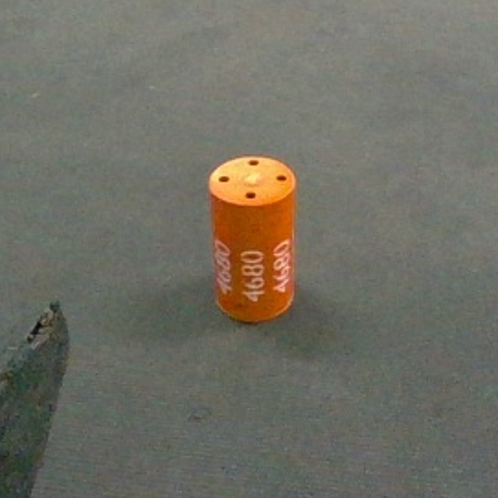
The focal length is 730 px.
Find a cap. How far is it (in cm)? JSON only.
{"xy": [254, 239], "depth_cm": 37.4}
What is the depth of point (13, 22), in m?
0.814
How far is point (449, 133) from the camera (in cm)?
60.2
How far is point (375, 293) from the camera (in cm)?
42.6
